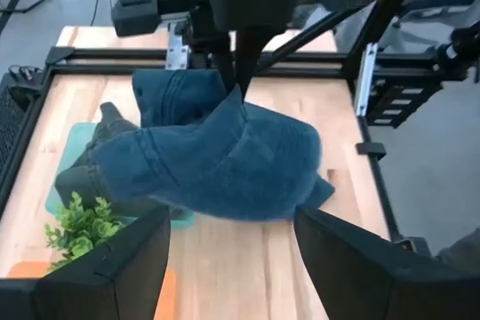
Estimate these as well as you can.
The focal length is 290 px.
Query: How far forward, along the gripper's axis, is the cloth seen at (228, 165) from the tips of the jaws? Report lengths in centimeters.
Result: 13.6 cm
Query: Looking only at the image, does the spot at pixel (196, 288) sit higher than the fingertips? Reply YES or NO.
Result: NO
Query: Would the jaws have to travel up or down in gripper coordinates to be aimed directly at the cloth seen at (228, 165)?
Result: down
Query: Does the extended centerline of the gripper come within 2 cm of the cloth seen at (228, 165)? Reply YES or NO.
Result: NO
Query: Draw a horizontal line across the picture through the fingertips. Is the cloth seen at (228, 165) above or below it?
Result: above
